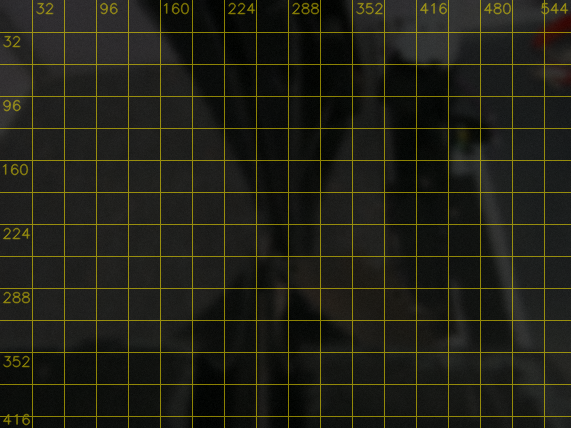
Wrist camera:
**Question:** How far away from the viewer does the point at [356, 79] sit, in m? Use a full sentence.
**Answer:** As far as I can tell, the point at [356, 79] is 0.19 m from the camera.

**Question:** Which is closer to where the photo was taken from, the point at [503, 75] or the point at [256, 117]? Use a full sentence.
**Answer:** Of the point at [256, 117] and the point at [503, 75], the one nearer the lens is the point at [256, 117].

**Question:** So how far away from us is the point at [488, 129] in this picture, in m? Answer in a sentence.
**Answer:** The distance between the camera and the point at [488, 129] comes out to 0.61 m.

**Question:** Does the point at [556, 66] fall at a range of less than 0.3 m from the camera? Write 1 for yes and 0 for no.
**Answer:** 0

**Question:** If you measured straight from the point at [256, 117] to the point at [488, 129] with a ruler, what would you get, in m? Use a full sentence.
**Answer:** The vector from the point at [256, 117] to the point at [488, 129] has a length of 0.54 m.

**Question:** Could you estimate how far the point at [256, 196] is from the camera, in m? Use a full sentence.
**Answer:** Along the camera's viewing axis, the point at [256, 196] is 0.17 m out.

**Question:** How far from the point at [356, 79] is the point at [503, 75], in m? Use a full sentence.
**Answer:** The vector from the point at [503, 75] to the point at [356, 79] has a length of 0.59 m.

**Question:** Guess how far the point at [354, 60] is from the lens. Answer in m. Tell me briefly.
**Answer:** The point at [354, 60] is at a depth of 0.19 m.

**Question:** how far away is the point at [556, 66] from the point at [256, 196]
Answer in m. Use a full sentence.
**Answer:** A string stretched from the point at [256, 196] to the point at [556, 66] would measure 0.68 m.

